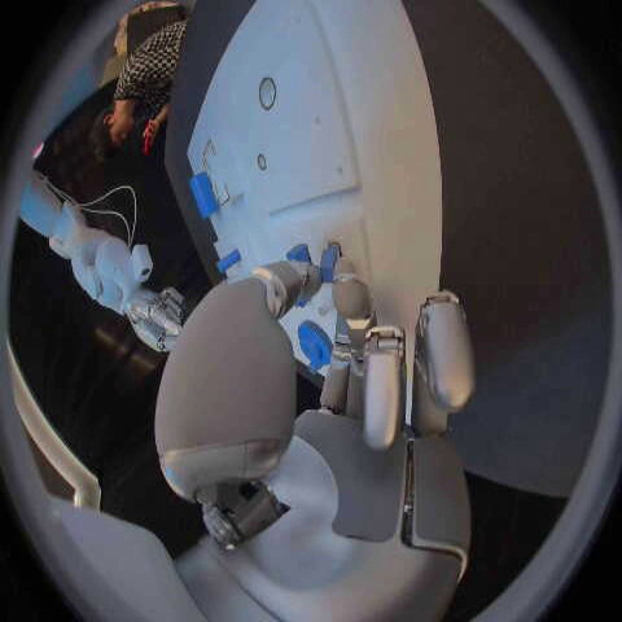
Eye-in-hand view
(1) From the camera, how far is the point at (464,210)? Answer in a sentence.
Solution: From the viewpoint of this photo, the point at (464,210) is 7.2 centimetres away.
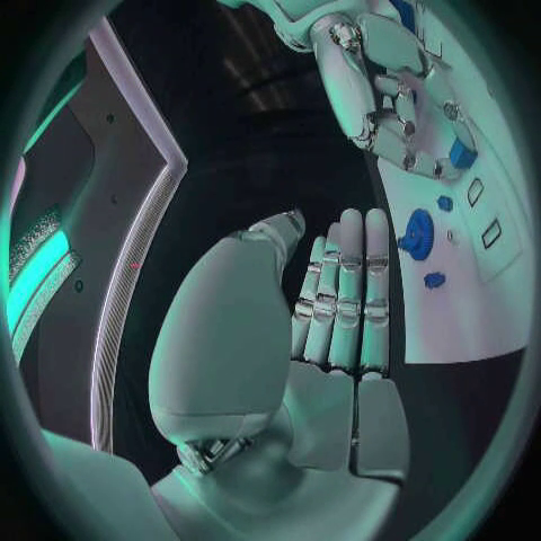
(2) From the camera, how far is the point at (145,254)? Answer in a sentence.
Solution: From the viewpoint of this photo, the point at (145,254) is 99.1 centimetres away.
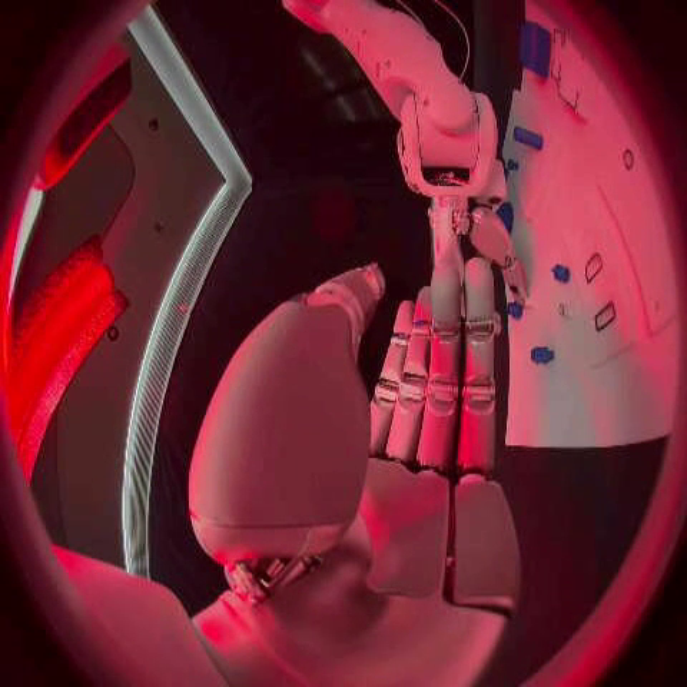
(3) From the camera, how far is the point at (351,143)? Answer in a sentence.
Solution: From the viewpoint of this photo, the point at (351,143) is 104.9 centimetres away.
